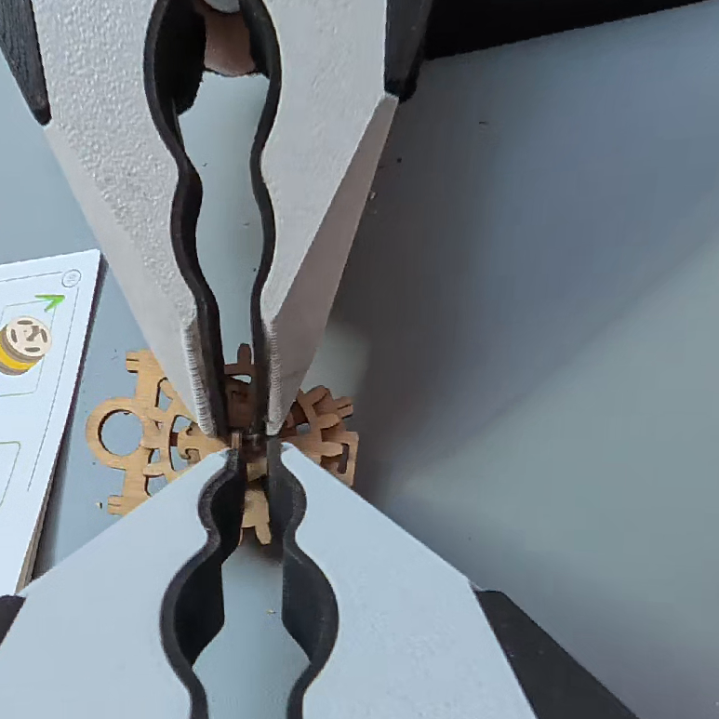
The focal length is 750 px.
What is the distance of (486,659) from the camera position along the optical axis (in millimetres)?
83

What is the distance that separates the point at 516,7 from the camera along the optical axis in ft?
0.807

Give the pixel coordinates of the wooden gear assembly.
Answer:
(141, 439)

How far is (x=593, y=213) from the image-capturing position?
210 mm

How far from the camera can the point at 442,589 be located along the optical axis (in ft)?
0.309

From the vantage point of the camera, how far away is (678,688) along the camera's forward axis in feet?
0.452

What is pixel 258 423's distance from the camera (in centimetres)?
15.2

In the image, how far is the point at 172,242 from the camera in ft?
0.463
